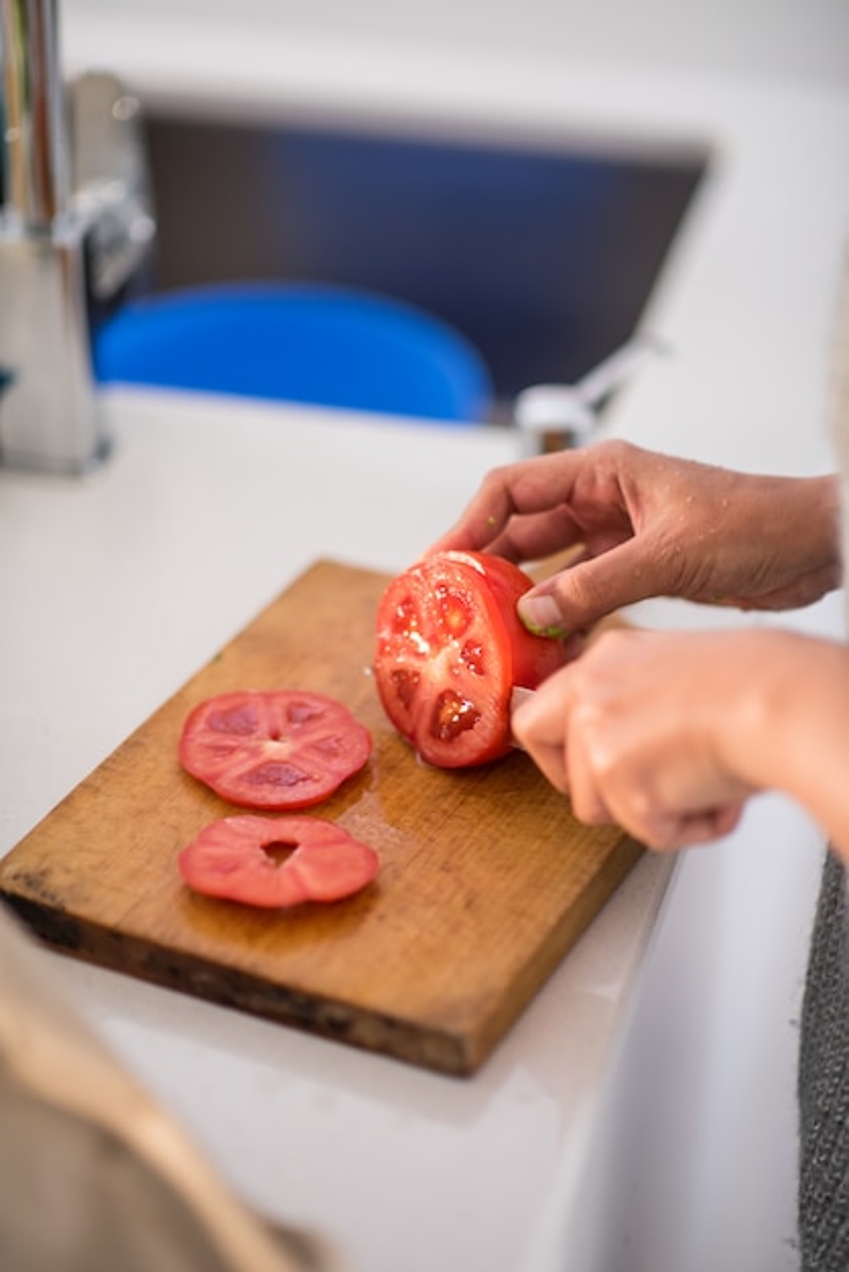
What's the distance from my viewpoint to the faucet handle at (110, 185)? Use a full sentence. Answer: The camera sees the faucet handle at (110, 185) at a depth of 133.7 cm.
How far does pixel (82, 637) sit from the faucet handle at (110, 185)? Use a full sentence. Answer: The faucet handle at (110, 185) and pixel (82, 637) are 29.9 cm apart.
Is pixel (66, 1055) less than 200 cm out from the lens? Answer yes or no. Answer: yes
